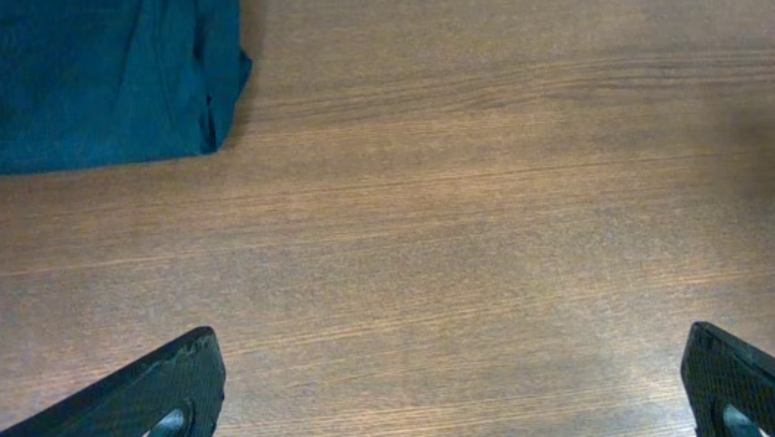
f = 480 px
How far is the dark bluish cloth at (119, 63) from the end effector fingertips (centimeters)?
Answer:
roughly 38.9 cm
